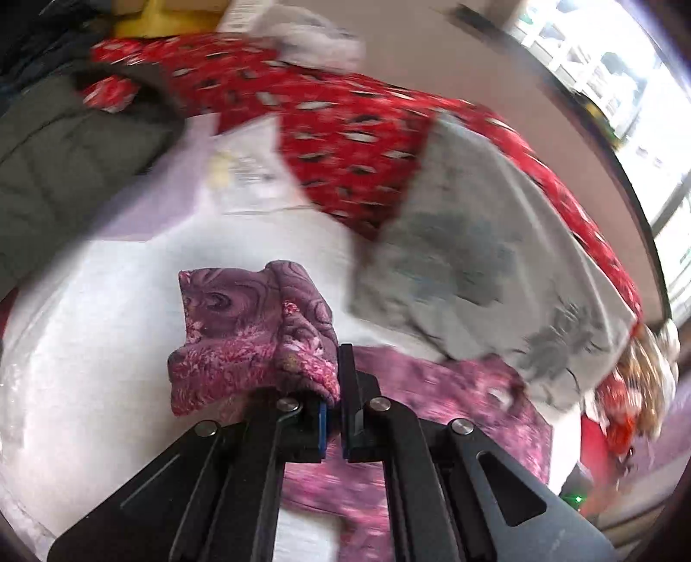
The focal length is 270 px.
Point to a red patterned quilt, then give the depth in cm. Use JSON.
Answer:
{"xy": [354, 143], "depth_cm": 35.0}

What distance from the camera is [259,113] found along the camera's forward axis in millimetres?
340

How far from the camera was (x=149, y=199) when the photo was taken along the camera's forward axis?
27.5 centimetres

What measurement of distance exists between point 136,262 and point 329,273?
245 millimetres

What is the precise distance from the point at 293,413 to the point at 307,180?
37.6 centimetres

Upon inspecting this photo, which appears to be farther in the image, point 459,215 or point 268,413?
point 459,215

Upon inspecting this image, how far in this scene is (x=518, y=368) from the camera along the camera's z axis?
0.326 metres

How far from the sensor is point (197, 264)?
273 millimetres

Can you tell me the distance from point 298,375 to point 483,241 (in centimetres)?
26.9

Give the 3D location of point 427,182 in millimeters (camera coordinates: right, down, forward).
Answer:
(104, -120, 285)

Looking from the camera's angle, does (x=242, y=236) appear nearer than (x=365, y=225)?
Yes

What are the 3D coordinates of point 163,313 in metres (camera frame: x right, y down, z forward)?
(-0.177, 0.029, 0.223)

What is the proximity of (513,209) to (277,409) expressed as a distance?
1.035 feet

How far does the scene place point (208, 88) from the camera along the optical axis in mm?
322

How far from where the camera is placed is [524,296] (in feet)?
0.931

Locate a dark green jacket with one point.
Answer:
(65, 164)

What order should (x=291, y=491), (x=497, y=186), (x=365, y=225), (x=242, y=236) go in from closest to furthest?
(x=291, y=491), (x=497, y=186), (x=242, y=236), (x=365, y=225)

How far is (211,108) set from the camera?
1.115ft

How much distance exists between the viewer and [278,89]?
32.2 cm
